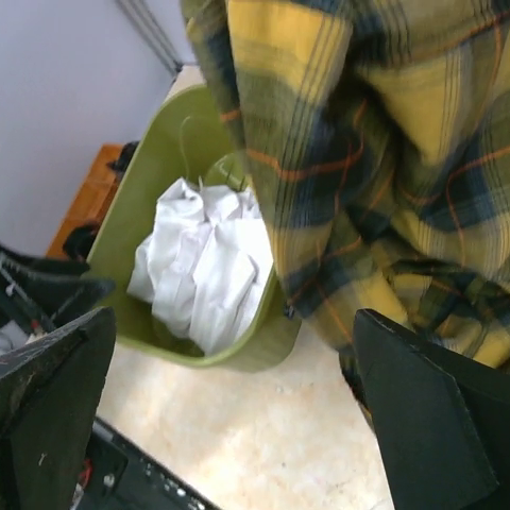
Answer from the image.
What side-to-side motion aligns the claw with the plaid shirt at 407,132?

84 millimetres to the right

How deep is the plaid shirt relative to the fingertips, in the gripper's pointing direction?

around 99 millimetres

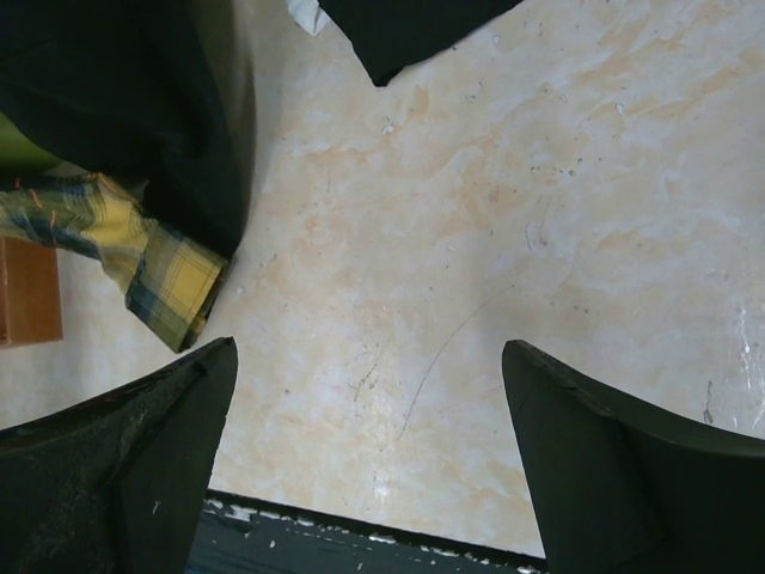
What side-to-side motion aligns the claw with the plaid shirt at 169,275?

159 millimetres to the left

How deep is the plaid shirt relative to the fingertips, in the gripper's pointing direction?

around 159 millimetres

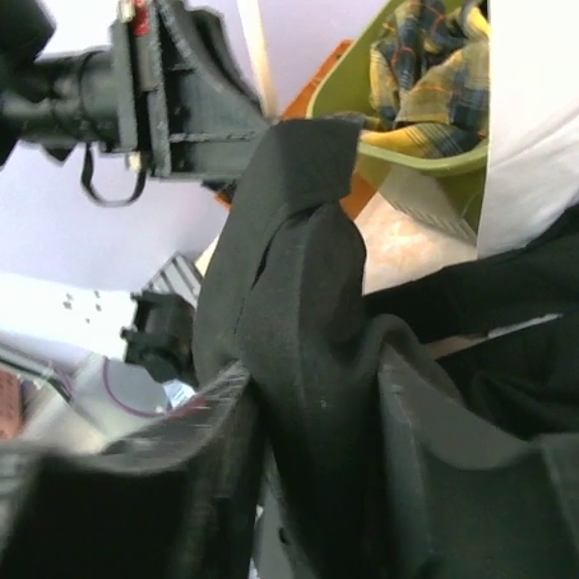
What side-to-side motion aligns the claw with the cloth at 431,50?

102 millimetres to the right

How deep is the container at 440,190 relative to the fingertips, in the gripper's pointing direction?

around 236 millimetres

